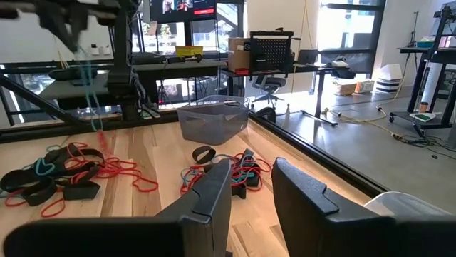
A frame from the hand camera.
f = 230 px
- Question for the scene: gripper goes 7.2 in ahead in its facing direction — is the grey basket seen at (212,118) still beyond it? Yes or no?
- Yes
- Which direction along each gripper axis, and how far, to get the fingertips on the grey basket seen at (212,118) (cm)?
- Left 5.8 cm; down 11.0 cm; forward 42.4 cm
